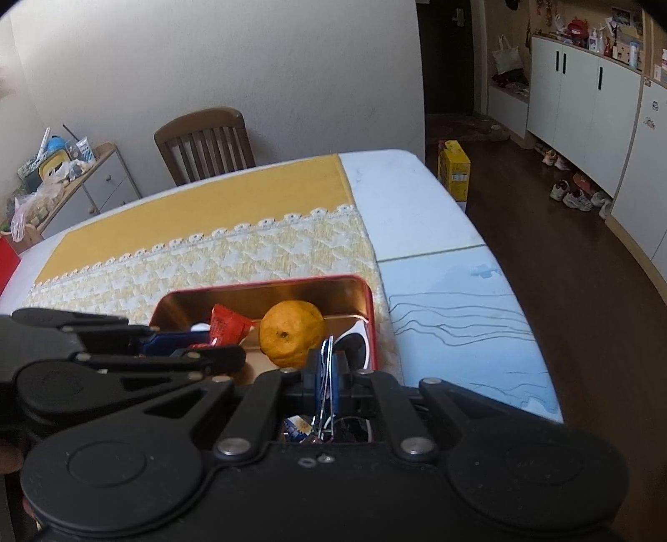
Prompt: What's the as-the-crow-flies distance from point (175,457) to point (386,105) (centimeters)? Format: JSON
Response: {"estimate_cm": 126.9}

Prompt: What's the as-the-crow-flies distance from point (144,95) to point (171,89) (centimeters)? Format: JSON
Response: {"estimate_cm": 12.5}

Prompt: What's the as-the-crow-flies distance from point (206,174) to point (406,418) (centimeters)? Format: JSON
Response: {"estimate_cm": 129.3}

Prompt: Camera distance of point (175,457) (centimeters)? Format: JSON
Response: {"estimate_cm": 4.8}

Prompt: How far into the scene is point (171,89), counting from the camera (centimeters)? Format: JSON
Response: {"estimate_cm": 89.9}

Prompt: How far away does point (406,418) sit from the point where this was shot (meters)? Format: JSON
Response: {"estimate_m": 0.067}

